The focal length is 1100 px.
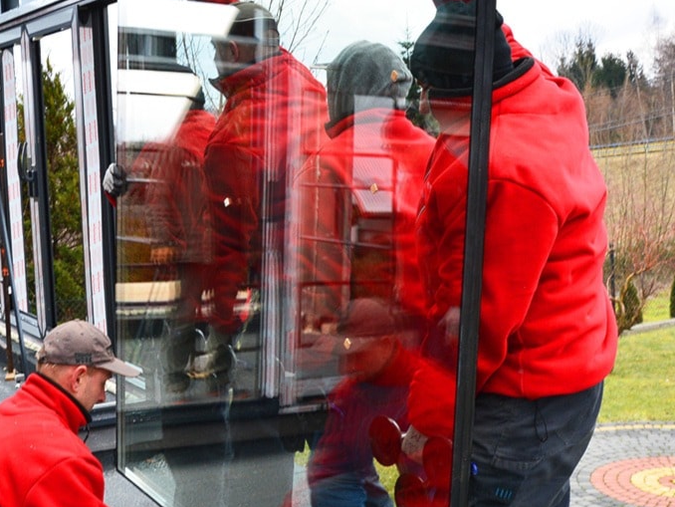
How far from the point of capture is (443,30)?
228cm

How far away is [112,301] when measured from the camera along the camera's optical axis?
5.81 meters

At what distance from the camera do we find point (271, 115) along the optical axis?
126 inches

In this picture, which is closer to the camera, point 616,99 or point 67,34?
point 67,34

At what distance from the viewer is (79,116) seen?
590cm

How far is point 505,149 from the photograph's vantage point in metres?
2.27

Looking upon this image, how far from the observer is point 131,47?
160 inches

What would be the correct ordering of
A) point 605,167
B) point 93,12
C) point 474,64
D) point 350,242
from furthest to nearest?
point 605,167 → point 93,12 → point 350,242 → point 474,64

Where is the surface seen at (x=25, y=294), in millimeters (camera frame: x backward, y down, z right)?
(-7648, 284, -2158)

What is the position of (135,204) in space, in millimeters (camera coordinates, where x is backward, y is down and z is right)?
(-4043, -178, -736)

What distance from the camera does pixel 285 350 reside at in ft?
10.4

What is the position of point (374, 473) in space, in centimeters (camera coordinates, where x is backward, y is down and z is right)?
(-271, 55, 9)

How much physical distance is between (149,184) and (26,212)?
3622mm

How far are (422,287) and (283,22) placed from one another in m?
1.01

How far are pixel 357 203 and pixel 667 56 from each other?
774 inches

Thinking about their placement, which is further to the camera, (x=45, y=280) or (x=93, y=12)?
(x=45, y=280)

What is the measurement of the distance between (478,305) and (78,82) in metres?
4.24

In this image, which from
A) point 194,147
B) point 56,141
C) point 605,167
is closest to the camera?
point 194,147

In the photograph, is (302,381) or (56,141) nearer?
(302,381)

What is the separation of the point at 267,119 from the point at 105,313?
2.97 meters

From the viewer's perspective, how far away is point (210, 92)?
3510 mm

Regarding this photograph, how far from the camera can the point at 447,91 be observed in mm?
2275

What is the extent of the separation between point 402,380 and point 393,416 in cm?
13
